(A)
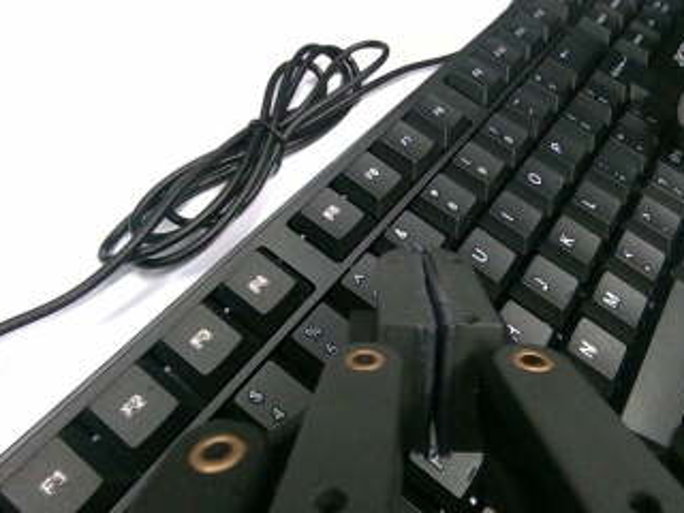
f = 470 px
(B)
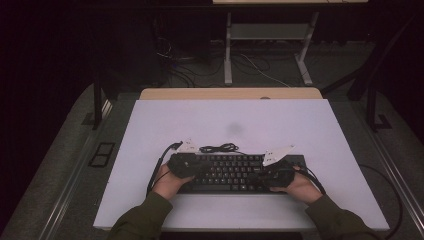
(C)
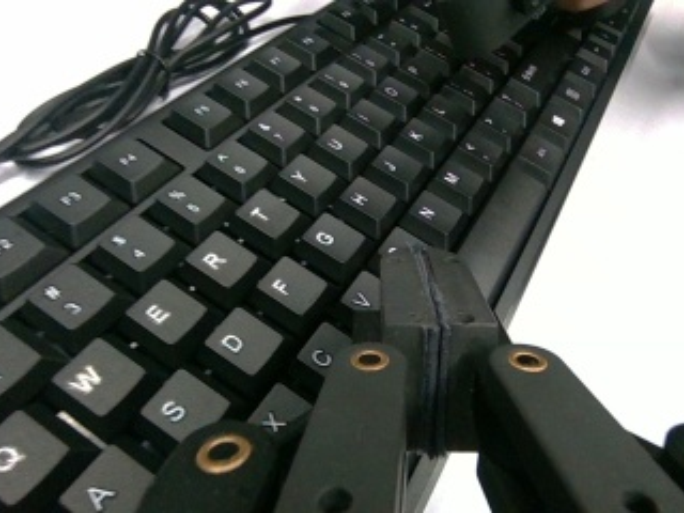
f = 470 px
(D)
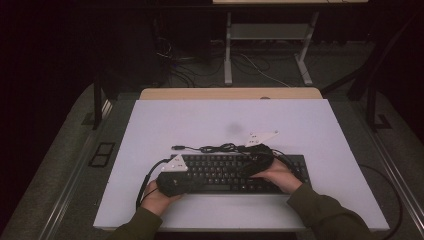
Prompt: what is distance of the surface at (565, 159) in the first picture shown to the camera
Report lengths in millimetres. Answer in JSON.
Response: {"estimate_mm": 154}

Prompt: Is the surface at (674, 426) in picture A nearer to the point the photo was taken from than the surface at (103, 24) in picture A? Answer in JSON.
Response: {"estimate": true}

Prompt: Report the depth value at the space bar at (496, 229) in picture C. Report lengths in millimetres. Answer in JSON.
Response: {"estimate_mm": 145}

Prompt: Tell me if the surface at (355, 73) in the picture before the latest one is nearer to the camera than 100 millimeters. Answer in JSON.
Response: {"estimate": false}

